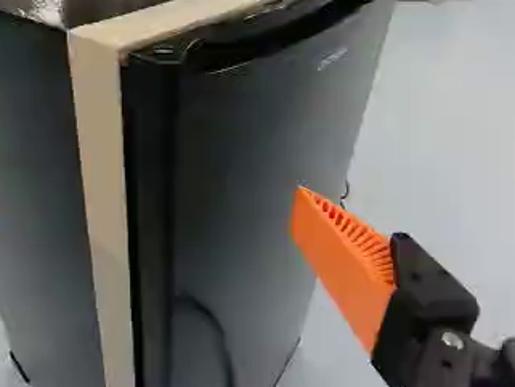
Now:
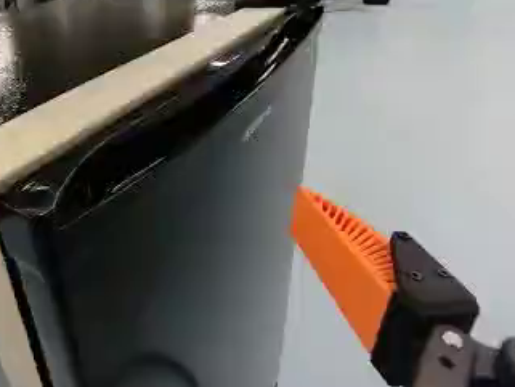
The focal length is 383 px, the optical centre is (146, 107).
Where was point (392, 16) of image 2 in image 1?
[466, 10]
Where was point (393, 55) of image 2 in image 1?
[461, 52]
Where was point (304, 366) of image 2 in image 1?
[326, 329]
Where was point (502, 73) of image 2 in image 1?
out of view
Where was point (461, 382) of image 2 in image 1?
on the gripper
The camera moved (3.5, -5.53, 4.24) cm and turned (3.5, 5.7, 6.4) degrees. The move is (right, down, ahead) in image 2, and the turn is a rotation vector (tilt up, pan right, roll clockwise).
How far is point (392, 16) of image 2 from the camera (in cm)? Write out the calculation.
In image 1: (466, 10)
Lens distortion: small
Without the rotation = (466, 10) rotated by (-3.5, -5.7, -6.4) degrees = (392, 11)
Parallax in y = 11 − 16 = -5 px, too small to triangulate
Depth ≈ 366.9 cm
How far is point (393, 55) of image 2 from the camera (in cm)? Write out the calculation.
In image 1: (461, 52)
Lens distortion: small
Without the rotation = (461, 52) rotated by (-3.5, -5.7, -6.4) degrees = (393, 49)
Parallax in y = 49 − 55 = -6 px, too small to triangulate
Depth ≈ 273.9 cm
